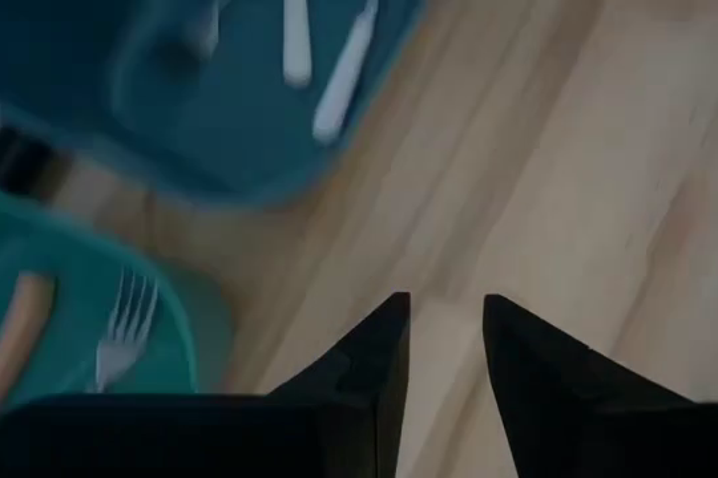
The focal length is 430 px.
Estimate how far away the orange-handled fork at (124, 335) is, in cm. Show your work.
True size ≈ 2.5 cm
Edges: (106, 329), (146, 342)
Size in pixels = √((146 − 106)² + (342 − 329)²) = 42 px
Distance from the camera = focal length × true size ÷ size in pixels = 430 × 2.5 ÷ 42 = 25.6 cm
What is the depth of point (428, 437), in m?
0.281
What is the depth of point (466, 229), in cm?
29.5
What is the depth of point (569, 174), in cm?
30.7
